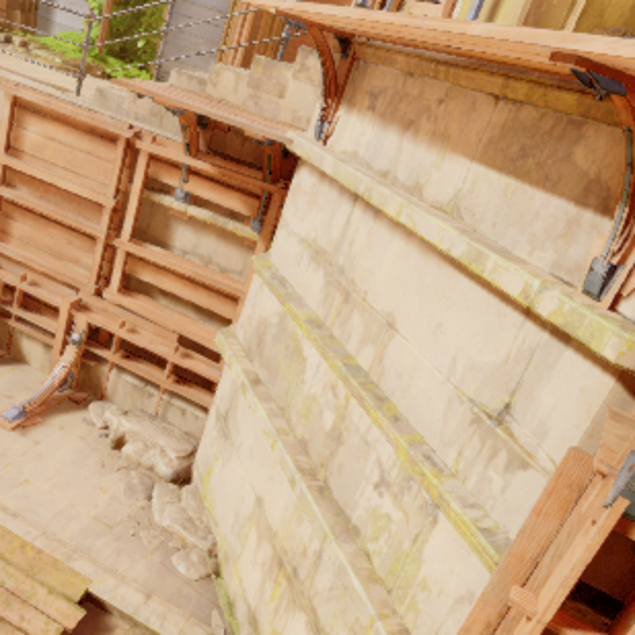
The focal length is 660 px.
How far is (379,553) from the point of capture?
432cm

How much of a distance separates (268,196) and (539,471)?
479 centimetres

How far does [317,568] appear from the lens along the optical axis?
493 cm

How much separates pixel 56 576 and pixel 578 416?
472cm

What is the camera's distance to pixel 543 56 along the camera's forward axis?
9.86 feet

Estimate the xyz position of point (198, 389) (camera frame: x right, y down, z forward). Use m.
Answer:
(-1.55, 0.92, 8.19)

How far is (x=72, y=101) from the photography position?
7.89 m

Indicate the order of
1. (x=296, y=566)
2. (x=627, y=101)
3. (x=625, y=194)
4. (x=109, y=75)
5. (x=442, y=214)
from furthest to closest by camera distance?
(x=109, y=75) > (x=296, y=566) > (x=442, y=214) > (x=625, y=194) > (x=627, y=101)

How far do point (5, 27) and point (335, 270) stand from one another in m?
11.9

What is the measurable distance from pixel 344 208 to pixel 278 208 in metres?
2.04

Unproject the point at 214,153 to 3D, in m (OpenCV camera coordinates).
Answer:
(-1.24, -1.90, 7.61)

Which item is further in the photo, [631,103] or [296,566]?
[296,566]

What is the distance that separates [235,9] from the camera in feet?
41.5

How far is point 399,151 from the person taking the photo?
4937 mm

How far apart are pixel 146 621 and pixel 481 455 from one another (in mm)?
3609

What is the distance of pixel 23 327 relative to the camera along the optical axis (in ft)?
27.7

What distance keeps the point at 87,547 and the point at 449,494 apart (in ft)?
13.2

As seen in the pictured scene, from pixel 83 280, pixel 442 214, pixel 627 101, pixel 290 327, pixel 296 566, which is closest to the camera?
pixel 627 101

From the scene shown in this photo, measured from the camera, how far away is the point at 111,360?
817 cm

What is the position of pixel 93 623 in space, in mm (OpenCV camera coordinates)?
(-2035, 2770, 5604)

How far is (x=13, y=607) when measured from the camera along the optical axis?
17.4ft

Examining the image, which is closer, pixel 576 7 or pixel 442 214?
pixel 442 214

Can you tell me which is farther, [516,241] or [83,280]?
[83,280]
